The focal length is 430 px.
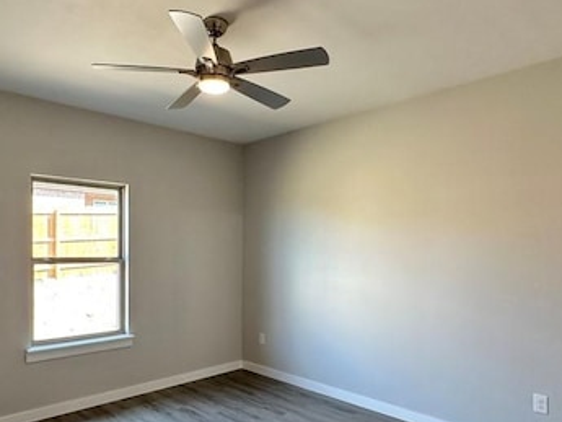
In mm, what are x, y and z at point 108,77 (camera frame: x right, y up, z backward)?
(-1235, 930, -3092)

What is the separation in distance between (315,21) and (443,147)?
1.58 m

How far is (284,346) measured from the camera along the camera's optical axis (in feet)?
14.7

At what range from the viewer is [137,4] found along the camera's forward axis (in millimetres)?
2230

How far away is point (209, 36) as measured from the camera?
208cm

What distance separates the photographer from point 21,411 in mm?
3175

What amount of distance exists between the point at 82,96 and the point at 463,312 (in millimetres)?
3398

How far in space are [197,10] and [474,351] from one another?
288 centimetres

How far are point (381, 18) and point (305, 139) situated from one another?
2.06m

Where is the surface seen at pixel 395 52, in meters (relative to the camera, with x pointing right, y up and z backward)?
(0.69, 0.96, -2.87)

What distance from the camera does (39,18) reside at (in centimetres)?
232

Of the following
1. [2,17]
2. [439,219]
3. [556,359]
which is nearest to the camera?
[2,17]

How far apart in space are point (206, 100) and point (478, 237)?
2.33 metres

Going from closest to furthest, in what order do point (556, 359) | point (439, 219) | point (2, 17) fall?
point (2, 17) < point (556, 359) < point (439, 219)

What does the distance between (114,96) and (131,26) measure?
1.17 metres

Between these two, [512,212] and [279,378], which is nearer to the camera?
[512,212]

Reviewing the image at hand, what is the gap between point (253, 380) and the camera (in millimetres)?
4469

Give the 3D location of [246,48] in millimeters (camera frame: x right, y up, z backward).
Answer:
(-222, 966, -2725)

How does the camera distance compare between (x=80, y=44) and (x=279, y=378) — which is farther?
(x=279, y=378)

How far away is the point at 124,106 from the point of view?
3.73 meters

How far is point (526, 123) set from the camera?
3113mm

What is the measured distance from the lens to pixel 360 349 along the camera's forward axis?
3.86 meters

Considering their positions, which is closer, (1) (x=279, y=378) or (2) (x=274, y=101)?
(2) (x=274, y=101)
